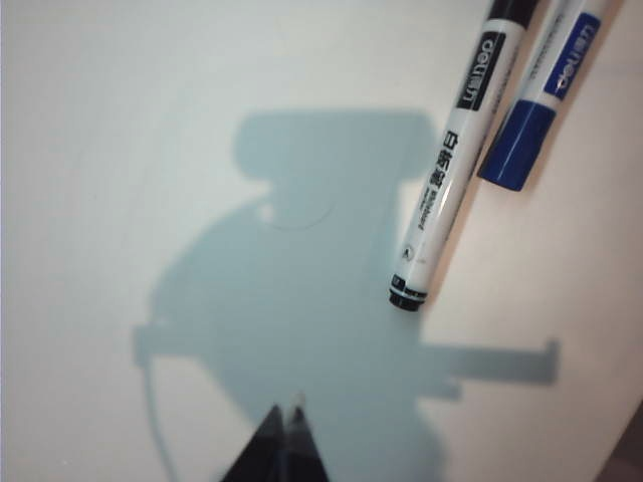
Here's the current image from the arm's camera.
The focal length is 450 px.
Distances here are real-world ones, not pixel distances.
The vector from the point at [325, 104] to the point at [192, 47] has a length of 2.5 in.
From the viewpoint of this photo, the point at [150, 151] is 8.2 in away.
The camera is separated from the point at [325, 104] by 7.5 in.
The point at [482, 315] sits 7.5 in from the camera.
Seen from the camera, the point at [22, 163] lies at a depth of 8.8 in.
The distance from the camera to the point at [70, 460] comes out to 9.5 in.
The camera sees the point at [146, 405] at a depth of 9.0 in.
Measured point to point, the point at [22, 163] and the point at [146, 405] are 5.2 in apart.
